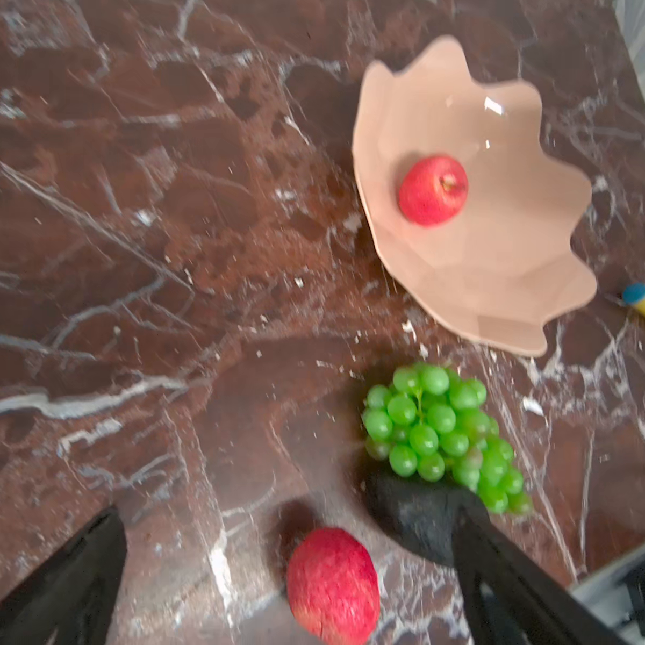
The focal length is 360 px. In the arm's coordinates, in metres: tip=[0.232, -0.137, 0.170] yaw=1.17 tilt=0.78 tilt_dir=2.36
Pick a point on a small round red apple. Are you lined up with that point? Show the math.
Small round red apple: pixel (435, 186)
Spot straight below the gripper: (200, 461)
Error right in the image ~ 0.167 m
Error up in the image ~ 0.193 m
Image right, in the arm's axes = (cos(yaw), sin(yaw)) = (cos(1.17), sin(1.17)) = (0.390, 0.921)
Image up, in the arm's axes = (-sin(yaw), cos(yaw)) = (-0.921, 0.390)
Move = error right * image right + error up * image up = 0.167 * (0.390, 0.921) + 0.193 * (-0.921, 0.390) = (-0.113, 0.229) m
Goal = tip + move = (0.232, -0.137) + (-0.113, 0.229) = (0.119, 0.092) m
Length of the move = sqrt((-0.113)**2 + 0.229**2) = 0.255 m
Lined up (within 0.02 m)? 0.255 >= 0.02, so no
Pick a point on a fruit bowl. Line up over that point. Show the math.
Fruit bowl: pixel (492, 270)
Spot straight below the gripper: (200, 461)
Error right in the image ~ 0.263 m
Error up in the image ~ 0.154 m
Image right, in the arm's axes = (cos(yaw), sin(yaw)) = (cos(1.17), sin(1.17)) = (0.390, 0.921)
Image up, in the arm's axes = (-sin(yaw), cos(yaw)) = (-0.921, 0.390)
Move = error right * image right + error up * image up = 0.263 * (0.390, 0.921) + 0.154 * (-0.921, 0.390) = (-0.039, 0.302) m
Goal = tip + move = (0.232, -0.137) + (-0.039, 0.302) = (0.193, 0.165) m
Length of the move = sqrt((-0.039)**2 + 0.302**2) = 0.305 m
Lined up before the move (within 0.02 m)? 0.305 >= 0.02, so no
